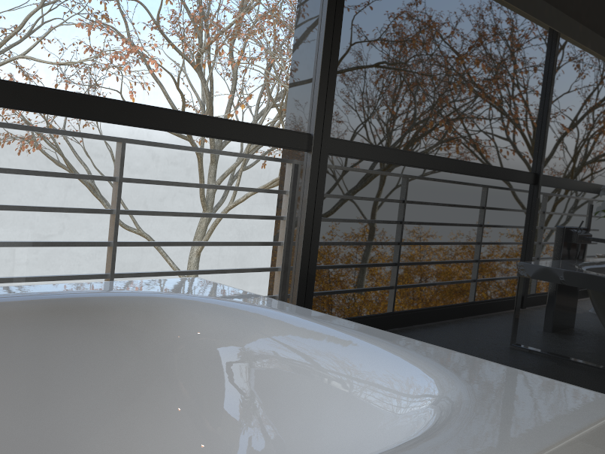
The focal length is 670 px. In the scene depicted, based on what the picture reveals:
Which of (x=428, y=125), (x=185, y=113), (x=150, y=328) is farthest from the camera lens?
(x=428, y=125)

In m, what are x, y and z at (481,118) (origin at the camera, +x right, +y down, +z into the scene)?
(0.74, -0.45, 2.77)

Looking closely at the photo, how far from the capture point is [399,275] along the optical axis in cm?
304

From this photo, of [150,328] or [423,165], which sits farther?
[423,165]

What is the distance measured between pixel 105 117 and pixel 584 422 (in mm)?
1973

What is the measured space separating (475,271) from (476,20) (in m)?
1.05

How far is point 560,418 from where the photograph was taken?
3.69ft

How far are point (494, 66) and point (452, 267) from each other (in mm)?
849

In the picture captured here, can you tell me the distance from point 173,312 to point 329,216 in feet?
5.41

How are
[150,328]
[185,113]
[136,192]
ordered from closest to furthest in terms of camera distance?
[150,328] < [185,113] < [136,192]

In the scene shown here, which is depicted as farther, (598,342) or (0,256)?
(0,256)

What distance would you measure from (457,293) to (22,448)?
1877 mm

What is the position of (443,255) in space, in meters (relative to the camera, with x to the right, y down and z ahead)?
(0.60, 0.12, 2.89)

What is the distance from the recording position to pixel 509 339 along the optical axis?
8.78 feet

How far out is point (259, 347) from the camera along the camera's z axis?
1.67m

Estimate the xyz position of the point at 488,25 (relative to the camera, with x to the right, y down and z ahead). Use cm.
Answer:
(77, -83, 276)

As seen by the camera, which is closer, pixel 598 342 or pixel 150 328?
pixel 150 328

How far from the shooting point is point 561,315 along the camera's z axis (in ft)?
8.33

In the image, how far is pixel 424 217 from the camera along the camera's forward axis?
9.68 feet

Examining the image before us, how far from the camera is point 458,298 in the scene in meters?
2.83

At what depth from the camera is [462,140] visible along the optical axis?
2831 mm

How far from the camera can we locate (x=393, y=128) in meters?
3.07

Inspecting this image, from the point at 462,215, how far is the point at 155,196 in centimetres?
229
